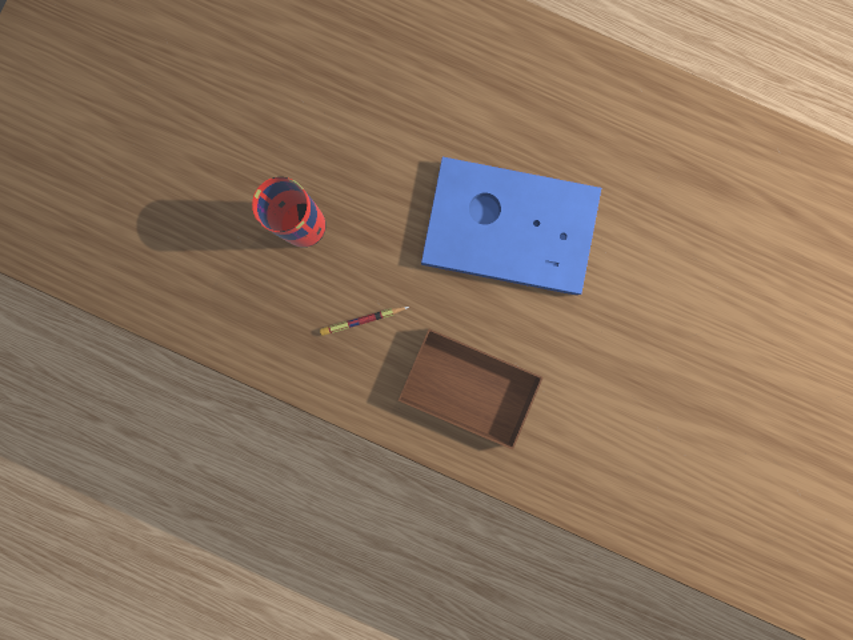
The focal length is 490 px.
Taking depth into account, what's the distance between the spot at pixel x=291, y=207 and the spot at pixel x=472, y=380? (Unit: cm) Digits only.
31.2
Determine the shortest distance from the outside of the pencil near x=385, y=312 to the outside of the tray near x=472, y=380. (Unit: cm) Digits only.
3.6
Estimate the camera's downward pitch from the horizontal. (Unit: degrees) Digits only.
88
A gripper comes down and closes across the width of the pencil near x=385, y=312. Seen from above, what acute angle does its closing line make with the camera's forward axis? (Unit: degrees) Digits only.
16
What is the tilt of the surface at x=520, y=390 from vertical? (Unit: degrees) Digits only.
89
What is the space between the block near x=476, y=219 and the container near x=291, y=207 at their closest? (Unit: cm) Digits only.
12.6
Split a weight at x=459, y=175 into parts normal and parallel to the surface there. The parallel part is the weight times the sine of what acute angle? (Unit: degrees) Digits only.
0
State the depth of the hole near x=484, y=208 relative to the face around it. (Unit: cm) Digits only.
1.5
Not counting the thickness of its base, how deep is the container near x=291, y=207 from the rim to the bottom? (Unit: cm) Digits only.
9.7
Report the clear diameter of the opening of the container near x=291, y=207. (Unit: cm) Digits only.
5.6
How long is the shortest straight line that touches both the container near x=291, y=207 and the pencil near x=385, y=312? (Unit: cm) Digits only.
10.3
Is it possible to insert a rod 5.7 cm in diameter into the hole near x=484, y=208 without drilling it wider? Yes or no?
no
